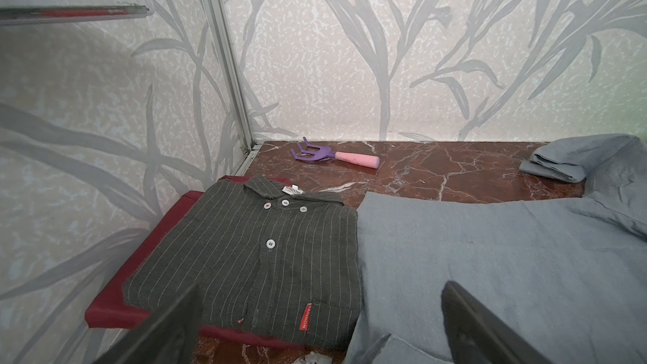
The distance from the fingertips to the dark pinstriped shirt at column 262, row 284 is 210 mm.
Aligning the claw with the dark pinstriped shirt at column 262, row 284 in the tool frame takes 66 mm left and 155 mm down.
